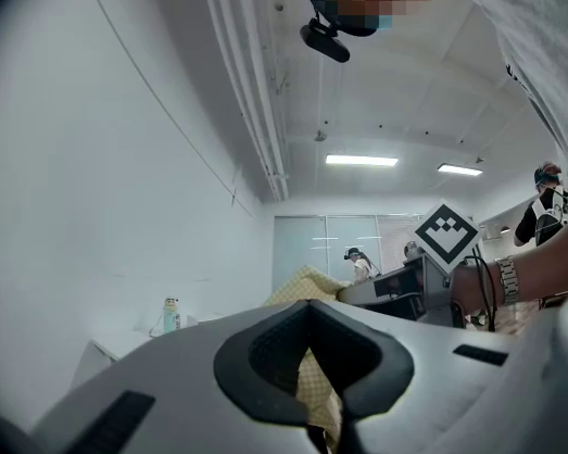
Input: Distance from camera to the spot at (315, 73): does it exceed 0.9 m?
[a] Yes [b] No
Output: a
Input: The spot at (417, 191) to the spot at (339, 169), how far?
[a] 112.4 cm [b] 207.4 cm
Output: b
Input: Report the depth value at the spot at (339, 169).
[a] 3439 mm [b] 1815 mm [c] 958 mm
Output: a
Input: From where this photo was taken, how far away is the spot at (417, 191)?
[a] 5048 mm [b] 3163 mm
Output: b
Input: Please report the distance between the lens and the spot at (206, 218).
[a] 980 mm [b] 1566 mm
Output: b
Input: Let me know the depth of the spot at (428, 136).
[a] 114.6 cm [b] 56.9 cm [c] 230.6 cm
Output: c
